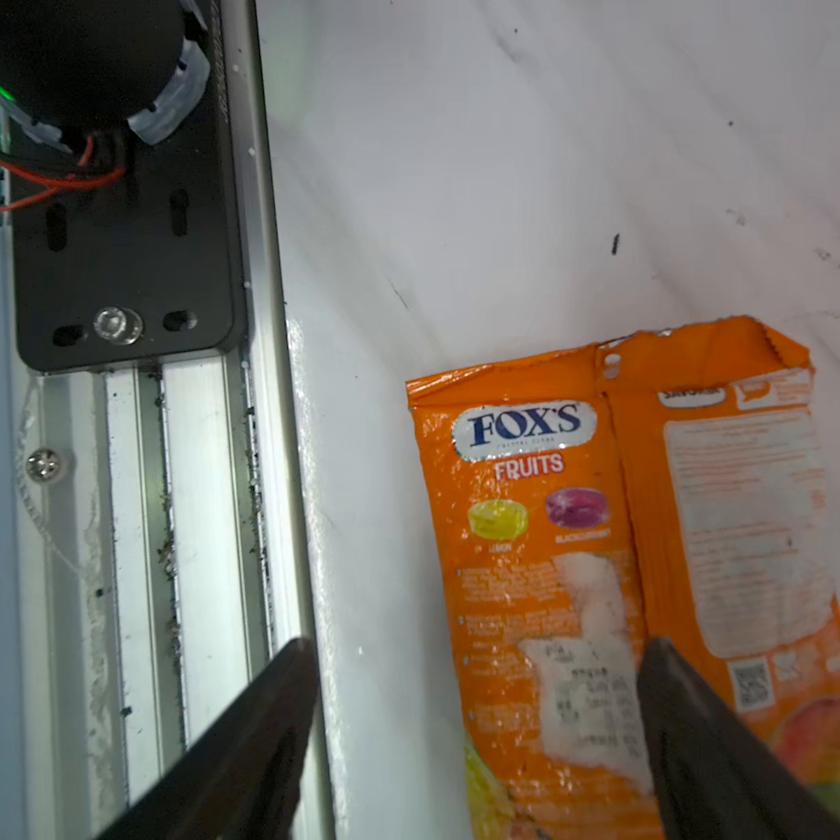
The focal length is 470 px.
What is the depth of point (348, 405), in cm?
16.4
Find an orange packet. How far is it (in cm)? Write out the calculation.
Location: (563, 514)
Endpoints: (451, 631), (829, 575)
Size in the image = √((829 − 451)² + (631 − 575)²) = 382 px
Real size ≈ 11.9 cm
Depth = focal length × real size / size in the image = 470 × 11.9 / 382 = 14.6 cm
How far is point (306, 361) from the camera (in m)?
0.165
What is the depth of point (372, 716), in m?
0.154
